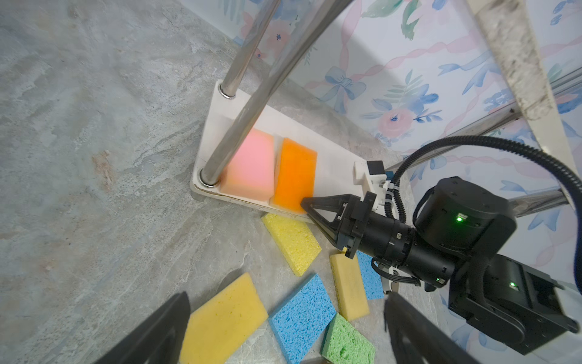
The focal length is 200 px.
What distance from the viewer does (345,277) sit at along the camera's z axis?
1.371 feet

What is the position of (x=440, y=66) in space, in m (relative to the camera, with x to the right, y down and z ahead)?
(0.438, -0.317, 0.578)

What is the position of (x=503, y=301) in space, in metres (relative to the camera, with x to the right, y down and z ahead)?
(0.213, 0.107, 0.199)

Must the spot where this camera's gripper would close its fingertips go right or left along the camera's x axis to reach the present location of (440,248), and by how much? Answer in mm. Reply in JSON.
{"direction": "right", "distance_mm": 169}

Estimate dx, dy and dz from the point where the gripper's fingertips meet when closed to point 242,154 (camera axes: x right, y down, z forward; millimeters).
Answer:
(-61, -90, 188)

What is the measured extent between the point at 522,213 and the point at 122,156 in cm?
61.9

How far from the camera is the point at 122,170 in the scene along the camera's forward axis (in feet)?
0.910

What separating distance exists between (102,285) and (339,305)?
37.7 centimetres

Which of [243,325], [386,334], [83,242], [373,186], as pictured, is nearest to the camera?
[83,242]

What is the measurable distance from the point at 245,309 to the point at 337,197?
0.201 meters

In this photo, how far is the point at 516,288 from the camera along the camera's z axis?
0.204m

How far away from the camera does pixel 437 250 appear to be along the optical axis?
0.240 m

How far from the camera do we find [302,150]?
0.363 meters

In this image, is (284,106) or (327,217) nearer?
(327,217)

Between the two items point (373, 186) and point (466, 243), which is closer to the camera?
point (466, 243)

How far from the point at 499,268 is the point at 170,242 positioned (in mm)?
393

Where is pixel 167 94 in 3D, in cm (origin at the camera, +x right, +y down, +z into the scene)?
(-20.7, -14.8, 35.4)

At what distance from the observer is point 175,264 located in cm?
27.5

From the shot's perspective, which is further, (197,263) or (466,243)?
(197,263)

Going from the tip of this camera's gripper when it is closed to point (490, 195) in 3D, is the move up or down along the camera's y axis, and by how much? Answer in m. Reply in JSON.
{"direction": "up", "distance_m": 0.041}

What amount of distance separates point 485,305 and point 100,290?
1.335ft

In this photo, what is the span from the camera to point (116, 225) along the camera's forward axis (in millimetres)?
253

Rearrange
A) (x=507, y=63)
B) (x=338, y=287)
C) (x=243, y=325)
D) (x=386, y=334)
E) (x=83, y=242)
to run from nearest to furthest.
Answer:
(x=507, y=63) < (x=83, y=242) < (x=243, y=325) < (x=338, y=287) < (x=386, y=334)

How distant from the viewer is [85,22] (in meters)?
0.318

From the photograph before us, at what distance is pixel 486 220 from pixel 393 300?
0.176m

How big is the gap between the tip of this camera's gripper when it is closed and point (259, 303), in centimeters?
23.8

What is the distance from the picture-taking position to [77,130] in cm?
26.5
